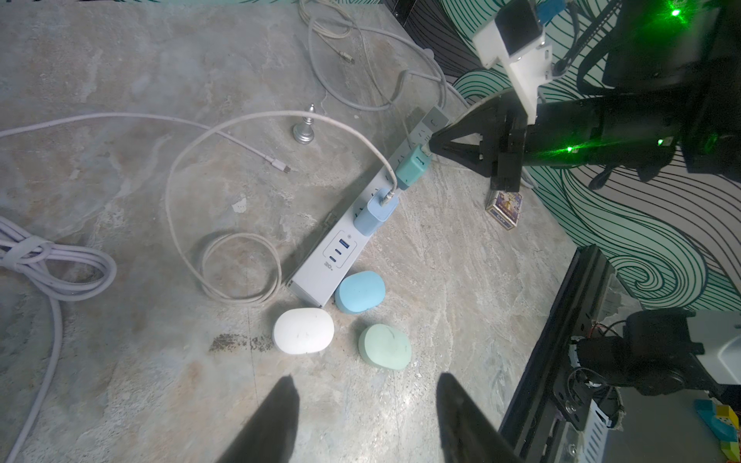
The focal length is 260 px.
<question>Vertically, in the gripper's view, how far is the teal adapter located at <410, 169> from the jaws' center line? Give it in cm. Reply in plain English.</question>
<answer>Jog 1.0 centimeters up.</answer>
<question>Need to know: does aligning with the white power strip located at <320, 274> require a leftward move of the jaws?</question>
<answer>yes</answer>
<question>Suppose you drive the end effector forward by 16 centimeters. Would you still come up short of the teal adapter located at <410, 169>?</question>
<answer>yes</answer>
<question>How far laterally do the gripper fingers have to travel to be aligned with the teal adapter located at <410, 169>? Give it in cm. Reply in plain English.</question>
<answer>5.6 centimeters right, roughly.</answer>
